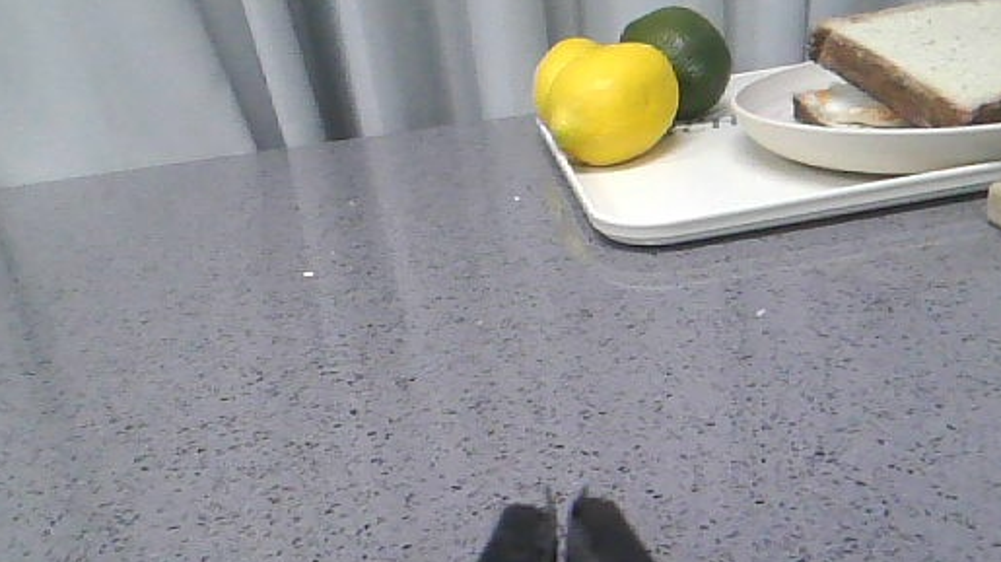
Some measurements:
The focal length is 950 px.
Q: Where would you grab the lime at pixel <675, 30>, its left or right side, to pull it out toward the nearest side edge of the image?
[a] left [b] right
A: b
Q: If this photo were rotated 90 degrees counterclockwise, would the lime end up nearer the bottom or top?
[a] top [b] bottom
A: a
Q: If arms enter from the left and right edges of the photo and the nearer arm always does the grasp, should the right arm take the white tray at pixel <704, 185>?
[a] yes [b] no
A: a
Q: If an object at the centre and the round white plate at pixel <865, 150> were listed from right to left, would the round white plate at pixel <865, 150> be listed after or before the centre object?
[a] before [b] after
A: a
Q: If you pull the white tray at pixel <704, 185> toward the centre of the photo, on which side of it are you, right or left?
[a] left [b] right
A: a
